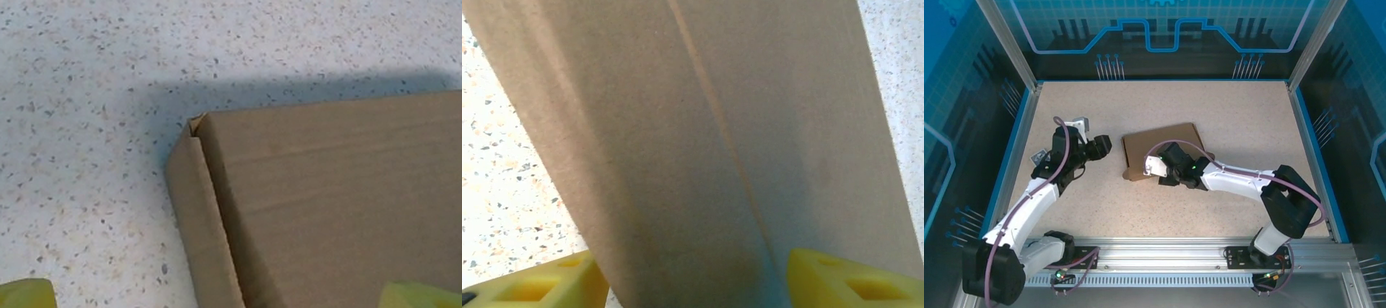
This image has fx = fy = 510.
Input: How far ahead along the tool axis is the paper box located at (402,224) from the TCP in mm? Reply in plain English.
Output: 142 mm along the approach axis.
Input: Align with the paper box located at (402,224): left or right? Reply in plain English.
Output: Looks like right.
